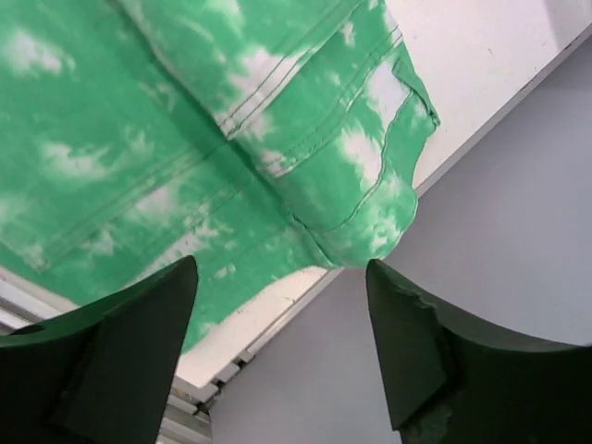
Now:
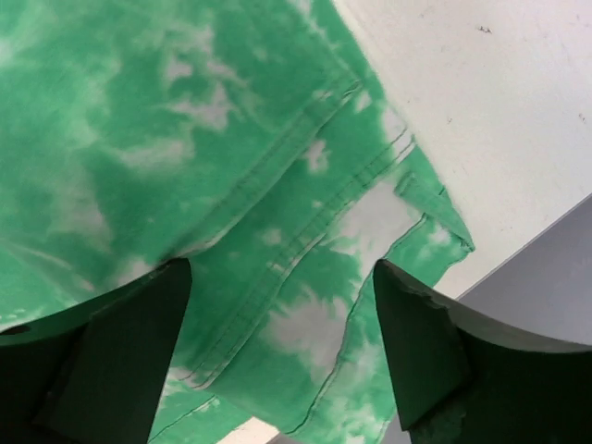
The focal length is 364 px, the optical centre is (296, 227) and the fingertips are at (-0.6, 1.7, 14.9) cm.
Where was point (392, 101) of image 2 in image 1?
[388, 6]
